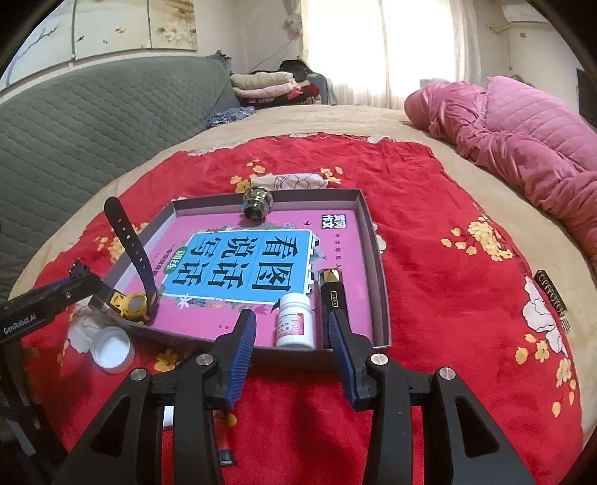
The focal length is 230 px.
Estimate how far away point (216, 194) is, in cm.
40.7
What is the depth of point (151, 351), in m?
0.185
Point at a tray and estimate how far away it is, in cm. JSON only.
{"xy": [377, 261], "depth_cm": 20.2}
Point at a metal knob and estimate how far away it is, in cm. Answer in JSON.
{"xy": [256, 203], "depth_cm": 29.8}
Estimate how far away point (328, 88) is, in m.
2.177
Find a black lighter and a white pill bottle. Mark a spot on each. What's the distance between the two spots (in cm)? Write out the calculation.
Black lighter: pixel (332, 295), depth ≈ 18.1 cm
White pill bottle: pixel (297, 321), depth ≈ 16.2 cm
Difference in the image plane ≈ 3.3 cm
Depth difference = 18.1 − 16.2 = 1.9 cm
Straight-line distance = √(difference in the image plane² + depth difference²) = √(3.3² + 1.9²) = 3.8 cm
